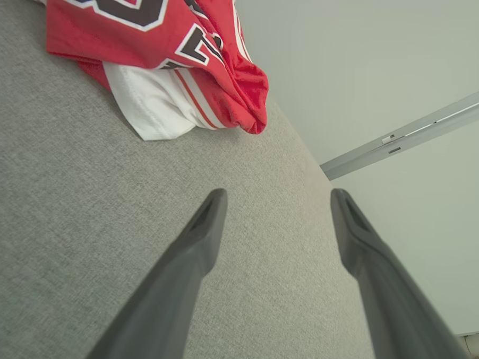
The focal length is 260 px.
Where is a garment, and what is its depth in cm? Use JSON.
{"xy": [158, 36], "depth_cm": 15.7}
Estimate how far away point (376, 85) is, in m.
0.681
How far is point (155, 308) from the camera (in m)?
0.061
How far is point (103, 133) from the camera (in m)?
0.174
